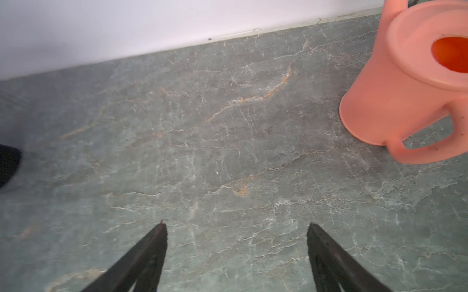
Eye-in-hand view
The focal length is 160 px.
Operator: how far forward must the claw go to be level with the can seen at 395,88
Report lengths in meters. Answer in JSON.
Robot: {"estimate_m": 0.11}
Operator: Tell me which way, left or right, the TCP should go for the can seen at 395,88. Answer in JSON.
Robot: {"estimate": "right"}
